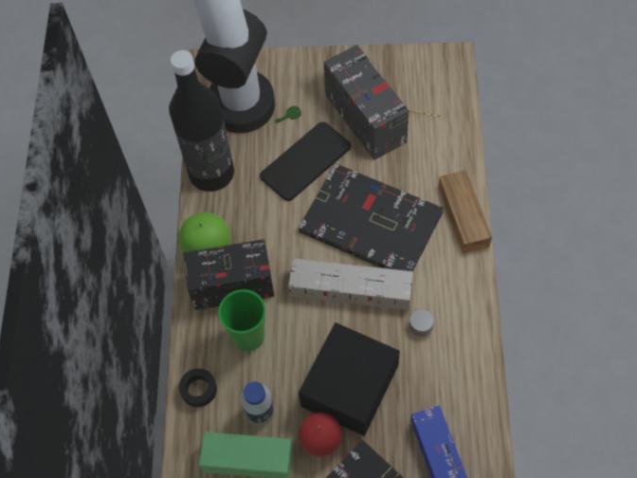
point column 237, row 249 range from camera ... 149 centimetres
farther from viewpoint point column 172, row 229 vs the block seen at column 245, row 455 ... point column 172, row 229
the box seen at column 227, row 272 depth estimate ... 147 centimetres
the block seen at column 245, row 455 → the box seen at column 227, row 272 length ... 27 centimetres
depth reading for point column 163, row 260 ... 250 centimetres
